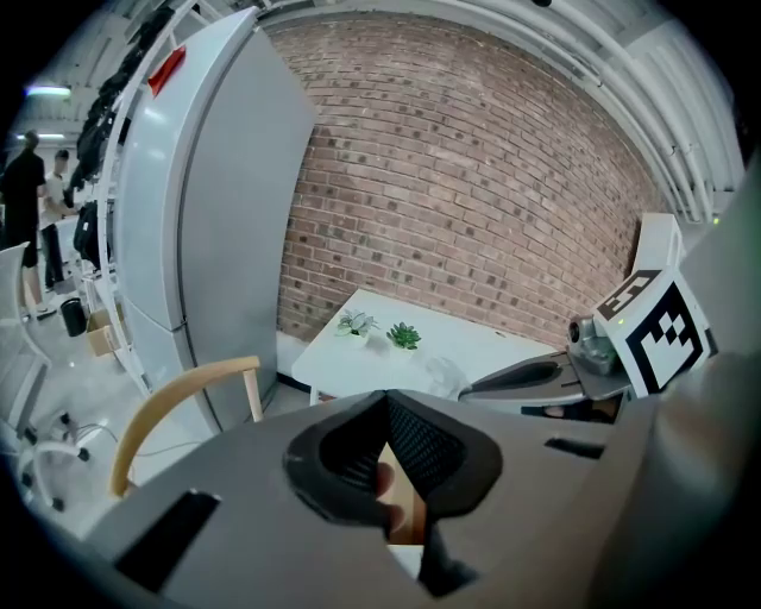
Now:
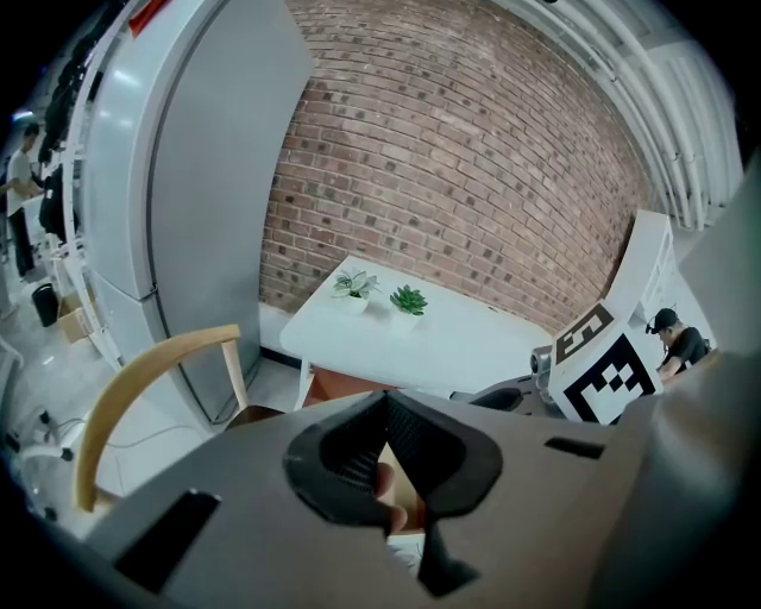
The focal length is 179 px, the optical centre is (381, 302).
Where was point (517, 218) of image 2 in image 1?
[518, 242]
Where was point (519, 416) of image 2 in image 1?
on the gripper
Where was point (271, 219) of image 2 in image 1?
[288, 257]
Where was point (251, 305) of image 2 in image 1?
[269, 333]
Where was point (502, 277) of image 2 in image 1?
[508, 302]
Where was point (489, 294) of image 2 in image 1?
[496, 319]
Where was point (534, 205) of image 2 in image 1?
[534, 227]
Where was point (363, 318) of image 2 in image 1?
[364, 351]
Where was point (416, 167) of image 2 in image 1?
[416, 204]
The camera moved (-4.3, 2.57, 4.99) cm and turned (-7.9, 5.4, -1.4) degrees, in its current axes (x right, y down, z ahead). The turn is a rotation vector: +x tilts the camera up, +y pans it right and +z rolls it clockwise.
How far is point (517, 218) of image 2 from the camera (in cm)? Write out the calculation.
Same point in image 1: (518, 242)
Lens distortion: too large to triangulate
Depth ≈ 69.2 cm
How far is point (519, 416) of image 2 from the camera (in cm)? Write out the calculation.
Same point in image 1: it moves with the camera, so can't triangulate
Depth ≈ 5.7 cm
